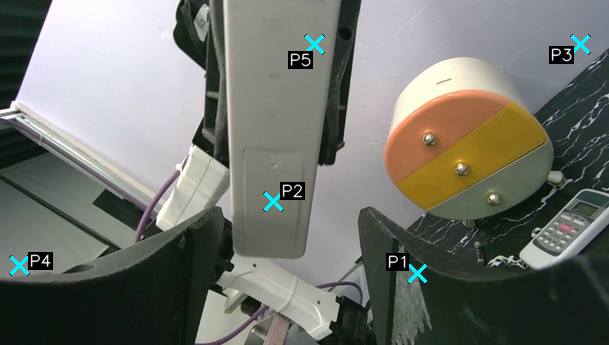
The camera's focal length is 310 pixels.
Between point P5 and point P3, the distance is 77.3 cm.
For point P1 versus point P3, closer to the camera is point P1.
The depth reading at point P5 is 9.5 cm.
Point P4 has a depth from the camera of 247.3 cm.
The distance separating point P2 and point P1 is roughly 6.5 cm.
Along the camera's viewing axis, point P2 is 12.4 cm out.
